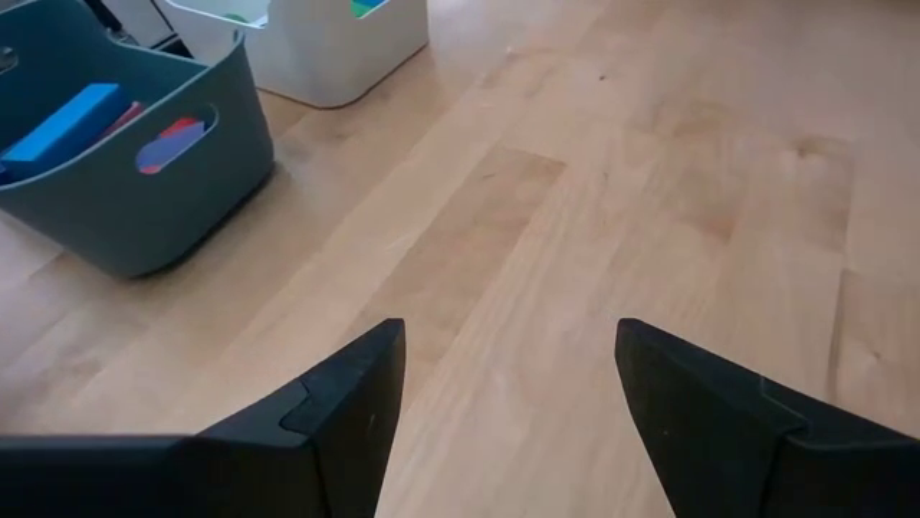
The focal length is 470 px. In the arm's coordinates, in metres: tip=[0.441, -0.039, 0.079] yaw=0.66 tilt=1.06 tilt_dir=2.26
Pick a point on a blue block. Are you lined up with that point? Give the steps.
Blue block: at (68, 131)
Where the gripper would land, going straight down: (502, 461)
Gap right in the picture ≈ -0.240 m
Gap up in the picture ≈ 0.172 m
Picture right, in the arm's axes = (cos(yaw), sin(yaw)) = (cos(0.66), sin(0.66)) = (0.790, 0.613)
Picture up, in the arm's axes = (-sin(yaw), cos(yaw)) = (-0.613, 0.790)
Move = gap right × picture right + gap up × picture up = -0.240 × (0.790, 0.613) + 0.172 × (-0.613, 0.790) = (-0.295, -0.011) m
Target = tip + move = (0.441, -0.039) + (-0.295, -0.011) = (0.146, -0.050) m
Length of the move = √((-0.295)² + (-0.011)²) = 0.295 m
Lined up (within 0.02 m)? 0.295 ≥ 0.02, so no
